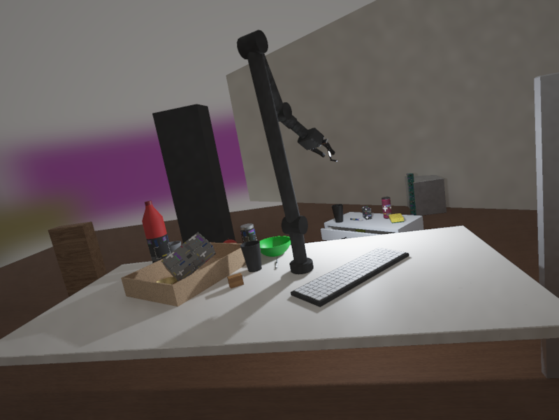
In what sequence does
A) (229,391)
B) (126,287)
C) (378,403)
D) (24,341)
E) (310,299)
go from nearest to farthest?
(310,299) → (24,341) → (126,287) → (378,403) → (229,391)

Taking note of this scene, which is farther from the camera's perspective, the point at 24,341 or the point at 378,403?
the point at 378,403

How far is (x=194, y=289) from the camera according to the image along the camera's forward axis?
1.169 metres

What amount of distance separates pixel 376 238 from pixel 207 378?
1.089 metres

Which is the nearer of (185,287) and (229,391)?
(185,287)

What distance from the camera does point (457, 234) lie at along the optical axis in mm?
1319

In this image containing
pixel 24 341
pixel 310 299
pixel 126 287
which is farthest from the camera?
pixel 126 287

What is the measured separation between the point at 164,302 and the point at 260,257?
1.221 feet

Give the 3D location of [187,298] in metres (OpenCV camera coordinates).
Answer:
(-0.308, 0.297, 1.143)

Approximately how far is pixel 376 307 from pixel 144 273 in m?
0.906

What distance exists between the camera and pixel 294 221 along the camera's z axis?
3.829ft

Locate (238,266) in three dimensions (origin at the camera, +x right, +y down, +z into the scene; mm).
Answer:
(-163, 224, 1357)

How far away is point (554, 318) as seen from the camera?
0.725 meters

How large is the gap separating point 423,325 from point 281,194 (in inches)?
23.07

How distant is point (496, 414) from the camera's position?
4.021 feet

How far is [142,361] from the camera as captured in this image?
6.407 ft

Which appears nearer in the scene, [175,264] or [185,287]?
[185,287]

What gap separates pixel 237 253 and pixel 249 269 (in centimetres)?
9.4

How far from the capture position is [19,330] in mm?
1147

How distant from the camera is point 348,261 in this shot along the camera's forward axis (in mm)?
1238

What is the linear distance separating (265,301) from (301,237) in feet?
0.867

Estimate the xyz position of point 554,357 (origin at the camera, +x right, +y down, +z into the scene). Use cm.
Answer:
(106.3, 56.9, 131.7)

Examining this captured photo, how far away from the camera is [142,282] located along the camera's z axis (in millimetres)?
1192
